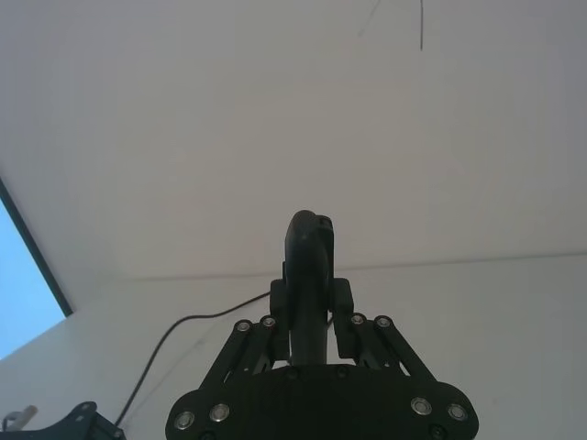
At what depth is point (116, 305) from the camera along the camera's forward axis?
73.9 centimetres

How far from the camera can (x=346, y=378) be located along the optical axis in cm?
11.1

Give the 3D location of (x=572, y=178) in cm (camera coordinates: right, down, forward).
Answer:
(43.3, -6.5, 55.7)

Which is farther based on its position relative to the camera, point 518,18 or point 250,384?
point 518,18

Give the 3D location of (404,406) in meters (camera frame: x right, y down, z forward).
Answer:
(0.031, 0.052, 0.100)

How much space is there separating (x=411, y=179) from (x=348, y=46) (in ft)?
0.796

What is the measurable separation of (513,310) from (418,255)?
0.687ft

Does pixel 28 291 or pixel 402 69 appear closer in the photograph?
pixel 402 69

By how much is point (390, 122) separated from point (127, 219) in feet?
2.006

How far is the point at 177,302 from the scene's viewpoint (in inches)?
27.66

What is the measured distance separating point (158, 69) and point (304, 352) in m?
0.650

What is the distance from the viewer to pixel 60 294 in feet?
3.303

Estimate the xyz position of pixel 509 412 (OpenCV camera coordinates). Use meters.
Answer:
(0.212, 0.191, 0.352)

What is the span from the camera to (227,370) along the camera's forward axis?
4.89 inches

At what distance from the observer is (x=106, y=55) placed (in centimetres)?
67.1

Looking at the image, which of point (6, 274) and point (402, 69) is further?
point (6, 274)

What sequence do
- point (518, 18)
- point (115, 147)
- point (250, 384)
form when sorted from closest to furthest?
1. point (250, 384)
2. point (518, 18)
3. point (115, 147)

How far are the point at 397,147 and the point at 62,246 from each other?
0.851 metres

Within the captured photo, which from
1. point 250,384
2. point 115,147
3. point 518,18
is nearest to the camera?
point 250,384

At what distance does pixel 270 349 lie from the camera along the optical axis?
0.145 m

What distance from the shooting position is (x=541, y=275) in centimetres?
54.1

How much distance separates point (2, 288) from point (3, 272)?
0.195 feet

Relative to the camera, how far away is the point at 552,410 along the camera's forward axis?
34.8 cm
